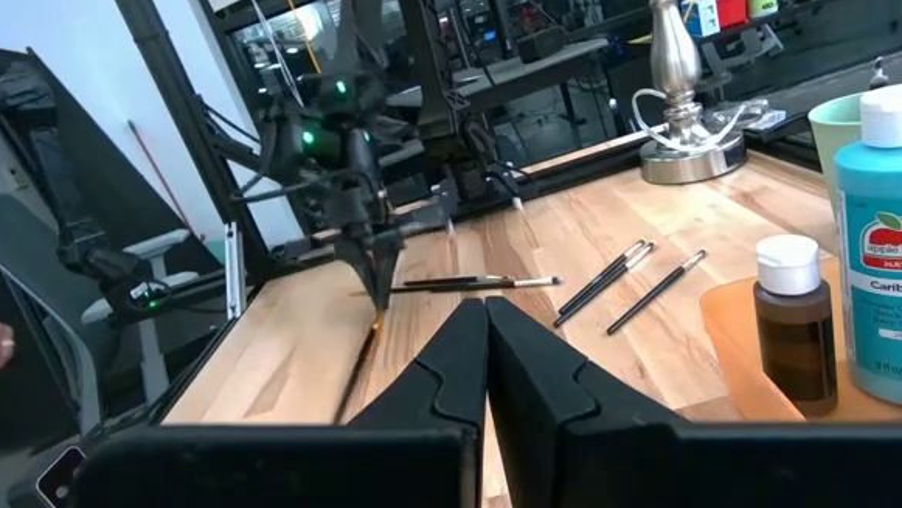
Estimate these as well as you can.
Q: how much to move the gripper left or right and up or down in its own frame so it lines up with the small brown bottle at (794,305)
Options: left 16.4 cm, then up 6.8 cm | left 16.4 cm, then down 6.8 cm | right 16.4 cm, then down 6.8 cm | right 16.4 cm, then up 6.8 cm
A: right 16.4 cm, then down 6.8 cm
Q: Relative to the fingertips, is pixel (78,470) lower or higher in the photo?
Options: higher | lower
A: lower
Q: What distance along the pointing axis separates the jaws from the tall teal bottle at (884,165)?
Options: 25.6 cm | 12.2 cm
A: 12.2 cm
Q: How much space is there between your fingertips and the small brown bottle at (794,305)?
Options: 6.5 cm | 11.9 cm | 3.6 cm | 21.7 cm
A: 21.7 cm
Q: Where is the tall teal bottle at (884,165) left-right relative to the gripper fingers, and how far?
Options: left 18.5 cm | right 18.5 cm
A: right 18.5 cm
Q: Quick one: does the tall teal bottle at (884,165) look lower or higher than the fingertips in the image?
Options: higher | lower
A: higher
